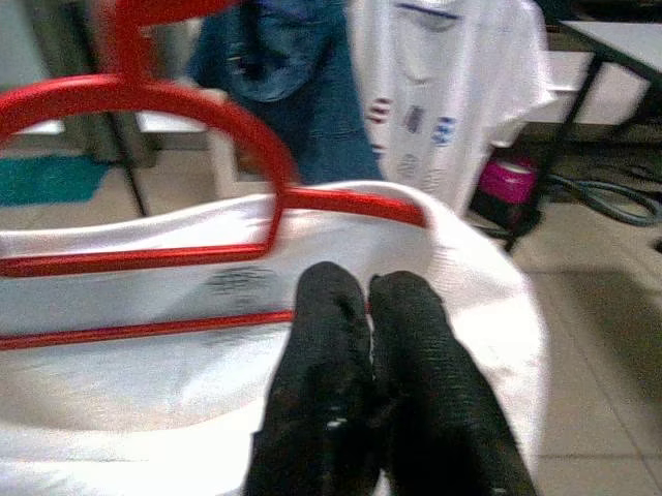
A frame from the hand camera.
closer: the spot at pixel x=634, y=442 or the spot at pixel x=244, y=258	spot at pixel x=244, y=258
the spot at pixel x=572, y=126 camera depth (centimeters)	80.3
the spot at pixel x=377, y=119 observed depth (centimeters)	78.4
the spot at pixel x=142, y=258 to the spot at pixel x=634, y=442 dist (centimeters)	105.4
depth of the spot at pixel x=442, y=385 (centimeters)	6.1
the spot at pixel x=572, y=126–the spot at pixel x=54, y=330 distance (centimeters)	89.4
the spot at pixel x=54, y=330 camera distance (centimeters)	20.5
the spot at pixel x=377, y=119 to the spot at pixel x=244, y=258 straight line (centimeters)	64.5
